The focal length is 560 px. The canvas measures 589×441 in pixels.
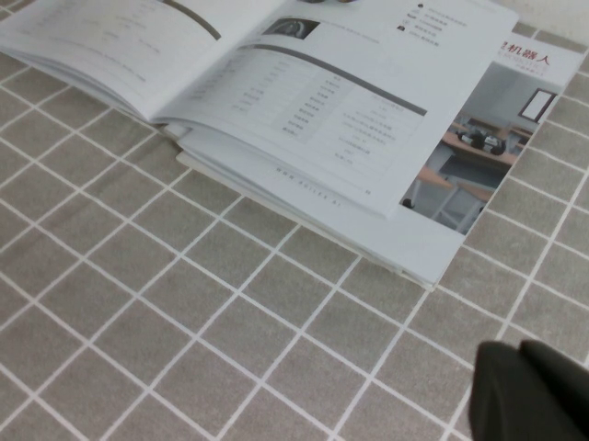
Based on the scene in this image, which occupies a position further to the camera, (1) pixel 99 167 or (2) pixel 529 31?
(2) pixel 529 31

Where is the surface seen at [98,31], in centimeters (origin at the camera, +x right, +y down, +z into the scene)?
(-16.9, -17.6, 49.0)

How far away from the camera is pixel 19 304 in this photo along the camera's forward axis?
0.35m

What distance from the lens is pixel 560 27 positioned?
52.5cm

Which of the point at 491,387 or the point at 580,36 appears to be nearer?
the point at 491,387

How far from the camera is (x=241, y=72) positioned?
453 mm

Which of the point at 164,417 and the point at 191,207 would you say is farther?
the point at 191,207

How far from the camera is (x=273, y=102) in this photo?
427 mm

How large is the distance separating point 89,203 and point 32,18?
0.25 meters

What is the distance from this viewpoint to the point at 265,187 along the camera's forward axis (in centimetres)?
38.9

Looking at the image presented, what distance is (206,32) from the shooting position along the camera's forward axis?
49.3 cm

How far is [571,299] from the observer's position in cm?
35.5

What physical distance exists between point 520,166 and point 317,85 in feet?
0.55

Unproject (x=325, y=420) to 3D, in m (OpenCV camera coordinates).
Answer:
(0.018, 0.102, 0.305)

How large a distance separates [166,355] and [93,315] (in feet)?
0.18

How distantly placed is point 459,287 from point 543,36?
0.30m

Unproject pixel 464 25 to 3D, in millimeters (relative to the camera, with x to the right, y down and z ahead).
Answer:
(154, -187, 504)

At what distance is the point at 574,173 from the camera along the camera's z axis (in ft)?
1.38

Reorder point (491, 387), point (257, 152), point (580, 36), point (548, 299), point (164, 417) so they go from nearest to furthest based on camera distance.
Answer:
point (491, 387) < point (164, 417) < point (548, 299) < point (257, 152) < point (580, 36)

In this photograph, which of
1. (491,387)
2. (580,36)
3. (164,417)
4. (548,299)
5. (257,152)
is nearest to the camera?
(491,387)

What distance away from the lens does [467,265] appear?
369 mm

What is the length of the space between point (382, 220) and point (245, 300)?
0.11 meters

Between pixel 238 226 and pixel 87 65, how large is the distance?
0.20 metres
